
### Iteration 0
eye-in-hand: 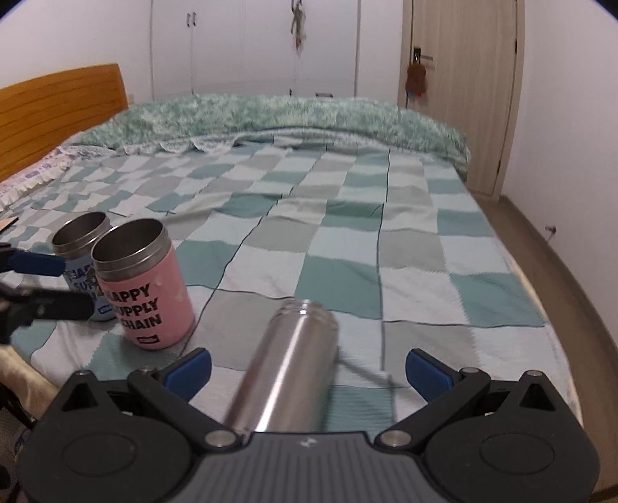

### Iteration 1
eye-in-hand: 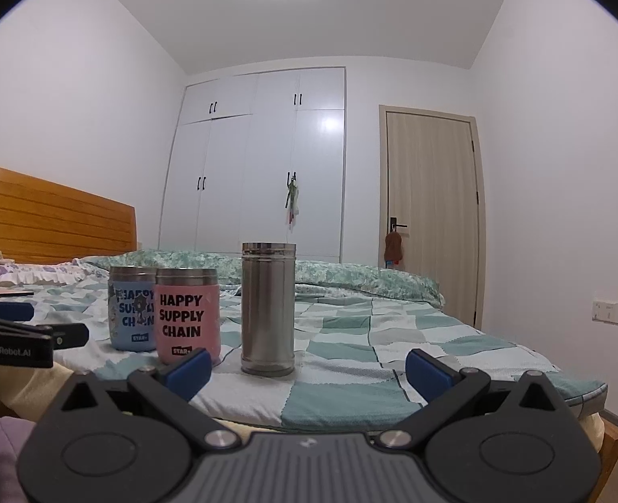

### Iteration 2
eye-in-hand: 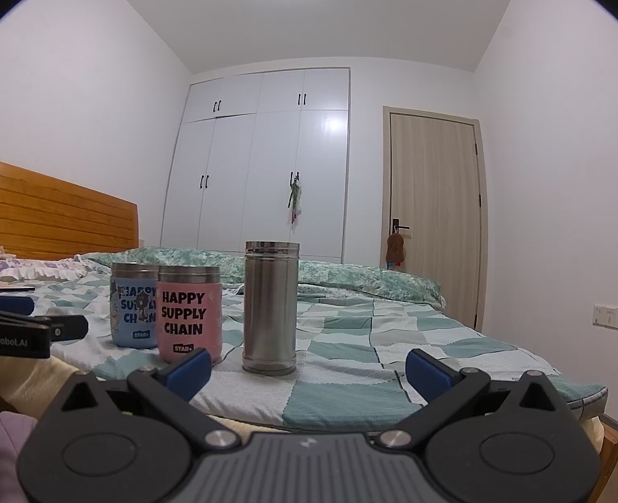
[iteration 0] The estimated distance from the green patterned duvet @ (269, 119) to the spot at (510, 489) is 110.4 centimetres.
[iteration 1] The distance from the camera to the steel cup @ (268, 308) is 31.2 centimetres.
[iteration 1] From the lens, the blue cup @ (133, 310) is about 32.8 centimetres away.
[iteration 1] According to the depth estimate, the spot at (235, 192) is 256.2 centimetres from the camera.
